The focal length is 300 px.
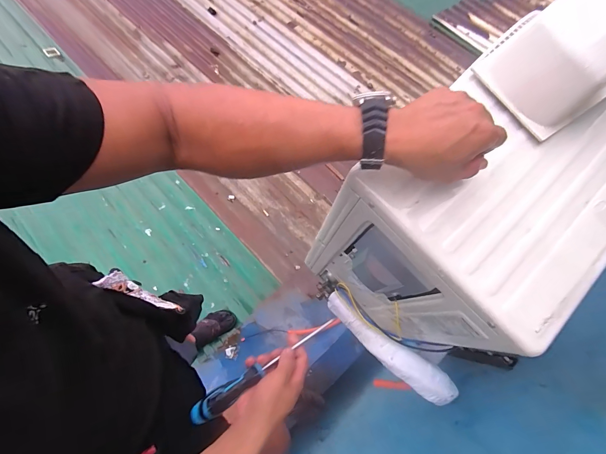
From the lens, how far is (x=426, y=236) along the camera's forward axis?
1.162ft

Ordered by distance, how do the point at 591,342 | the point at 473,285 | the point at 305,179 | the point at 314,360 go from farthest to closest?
the point at 305,179
the point at 314,360
the point at 591,342
the point at 473,285

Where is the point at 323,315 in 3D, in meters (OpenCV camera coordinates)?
(0.095, 0.420, 1.417)

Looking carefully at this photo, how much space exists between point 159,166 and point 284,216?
4.234 feet

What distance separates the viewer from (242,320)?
140.5cm

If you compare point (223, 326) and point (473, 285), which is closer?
point (473, 285)

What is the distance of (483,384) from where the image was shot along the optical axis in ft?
2.299

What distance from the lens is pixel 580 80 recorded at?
35.1 cm

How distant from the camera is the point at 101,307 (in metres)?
0.395

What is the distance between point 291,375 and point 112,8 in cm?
270.5

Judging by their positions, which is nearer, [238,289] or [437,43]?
[238,289]

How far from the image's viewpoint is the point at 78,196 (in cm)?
151.3

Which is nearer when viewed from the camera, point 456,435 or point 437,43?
point 456,435

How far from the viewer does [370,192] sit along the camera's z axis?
0.365 meters

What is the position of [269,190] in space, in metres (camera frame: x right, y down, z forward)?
(-0.183, -0.199, 1.631)

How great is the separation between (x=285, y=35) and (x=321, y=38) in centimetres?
26.8

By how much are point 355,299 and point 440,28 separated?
2.437 m

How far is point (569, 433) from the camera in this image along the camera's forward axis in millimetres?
464

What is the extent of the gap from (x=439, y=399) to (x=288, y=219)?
3.694 ft

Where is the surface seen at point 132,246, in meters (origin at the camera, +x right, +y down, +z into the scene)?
(-0.864, 0.100, 1.523)

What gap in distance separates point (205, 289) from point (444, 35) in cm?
243.1

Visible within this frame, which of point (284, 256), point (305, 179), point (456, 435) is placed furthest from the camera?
point (305, 179)

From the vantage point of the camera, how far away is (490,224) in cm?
36.4
